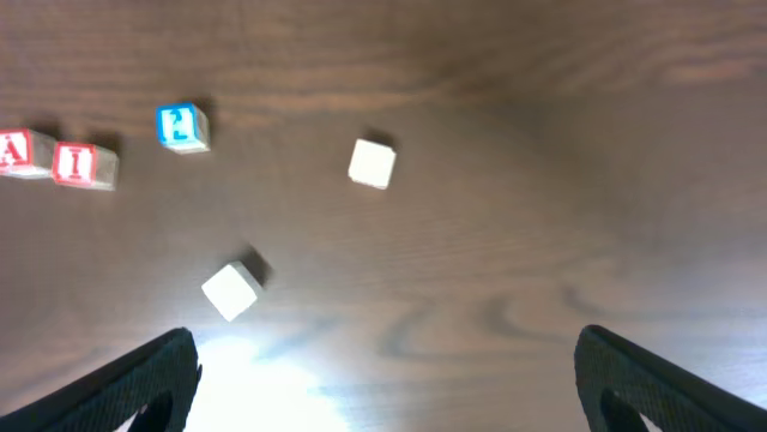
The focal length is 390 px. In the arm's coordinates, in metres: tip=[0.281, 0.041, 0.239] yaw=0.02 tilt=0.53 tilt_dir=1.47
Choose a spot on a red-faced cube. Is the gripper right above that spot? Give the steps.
Red-faced cube: pixel (84, 161)
Where the gripper would land: (360, 281)
Offset right in the image ≈ -0.219 m
Offset up in the image ≈ 0.095 m
Image right, in the arm's axes = (cos(yaw), sin(yaw)) = (cos(0.02), sin(0.02)) = (1.000, 0.020)
Image up, in the arm's axes = (-sin(yaw), cos(yaw)) = (-0.020, 1.000)
Move = offset right · image right + offset up · image up = -0.219 · (1.000, 0.020) + 0.095 · (-0.020, 1.000) = (-0.221, 0.091) m
New position = tip + move = (0.281, 0.041) + (-0.221, 0.091) = (0.060, 0.132) m
Length of the move = √((-0.221)² + 0.091²) = 0.239 m
Lined up (within 0.02 m)? 0.239 ≥ 0.02, so no
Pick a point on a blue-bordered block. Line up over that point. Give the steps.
Blue-bordered block: pixel (182, 120)
Where the gripper would land: (360, 281)
Offset right in the image ≈ -0.144 m
Offset up in the image ≈ 0.130 m
Image right, in the arm's axes = (cos(yaw), sin(yaw)) = (cos(0.02), sin(0.02)) = (1.000, 0.020)
Image up, in the arm's axes = (-sin(yaw), cos(yaw)) = (-0.020, 1.000)
Move = offset right · image right + offset up · image up = -0.144 · (1.000, 0.020) + 0.130 · (-0.020, 1.000) = (-0.147, 0.127) m
New position = tip + move = (0.281, 0.041) + (-0.147, 0.127) = (0.134, 0.168) m
Length of the move = √((-0.147)² + 0.127²) = 0.194 m
Lined up before moving (within 0.02 m)? 0.194 ≥ 0.02, so no
